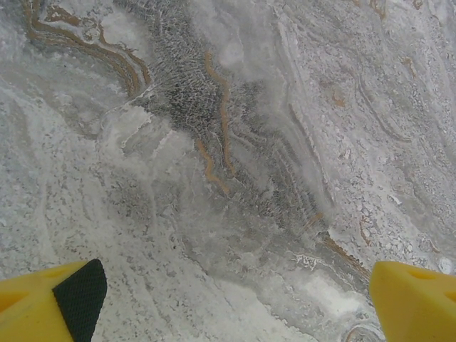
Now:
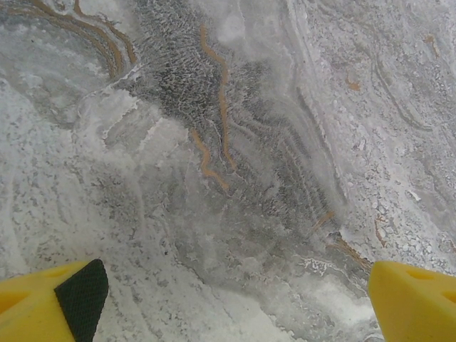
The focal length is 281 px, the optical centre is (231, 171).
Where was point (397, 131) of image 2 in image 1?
[379, 142]
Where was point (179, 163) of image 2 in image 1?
[187, 169]
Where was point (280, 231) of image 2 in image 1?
[274, 229]
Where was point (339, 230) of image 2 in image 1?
[327, 230]
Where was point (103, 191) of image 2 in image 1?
[121, 192]
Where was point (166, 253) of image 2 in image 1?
[174, 247]
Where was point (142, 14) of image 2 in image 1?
[156, 42]
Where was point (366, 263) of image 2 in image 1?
[352, 260]
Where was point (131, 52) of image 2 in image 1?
[146, 74]
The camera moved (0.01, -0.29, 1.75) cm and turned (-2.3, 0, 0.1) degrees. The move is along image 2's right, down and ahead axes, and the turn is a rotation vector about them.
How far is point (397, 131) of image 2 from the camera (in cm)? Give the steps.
Same point in image 1: (379, 142)
Lens distortion: small
Without the rotation = (379, 142) rotated by (2.3, 0, -0.1) degrees = (380, 130)
Parallax in x = 380 - 397 = -17 px
Pixels from centre = 380 - 231 = 149 px
Depth = (focal length * move right - pixels from centre * move ahead) / parallax = (281 * 0.01 - 149 * 1.75) / (-17) = (2.81 - 260.75) / (-17) = -257.94 / (-17) = 15.2 cm
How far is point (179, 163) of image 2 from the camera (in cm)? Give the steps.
Same point in image 1: (187, 169)
Lens distortion: small
Without the rotation = (187, 169) rotated by (2.3, 0, -0.1) degrees = (187, 158)
Parallax in x = 187 - 179 = 8 px, too small to triangulate
Depth ~ 11.3 cm
